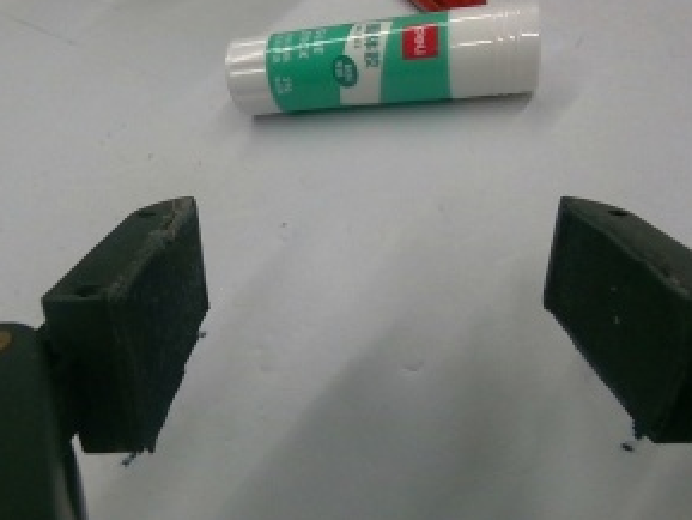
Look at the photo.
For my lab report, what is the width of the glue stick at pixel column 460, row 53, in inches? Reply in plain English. Edge to edge, the glue stick at pixel column 460, row 53 spans 0.9 in.
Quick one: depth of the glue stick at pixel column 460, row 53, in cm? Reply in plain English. The glue stick at pixel column 460, row 53 sits 15.0 cm from the camera.
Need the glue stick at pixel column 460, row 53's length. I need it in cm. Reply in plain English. Physically, the glue stick at pixel column 460, row 53 is about 9.5 cm in length.
